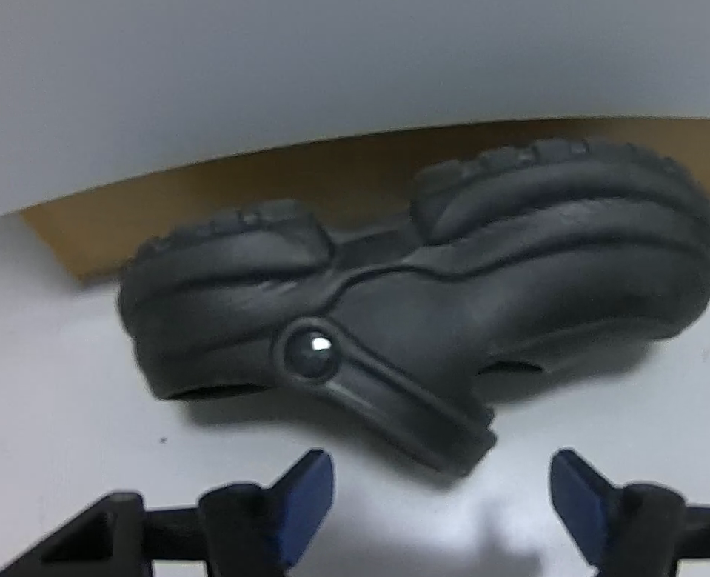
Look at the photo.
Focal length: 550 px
In terms of depth, which comes first from the camera: point (43, 81) or point (26, 452)?
Point (43, 81)
Which would the camera see as farther away: point (580, 512) or point (475, 44)?
Point (475, 44)
In three-dimensional space, how far apart are point (507, 319) and point (580, 512)?
3.5 in
How far is point (507, 319) from me, looking through this camera?
7.4 in
Say the depth of point (691, 236).
7.2 in
Give me the range from the camera to point (395, 328).
7.2 in
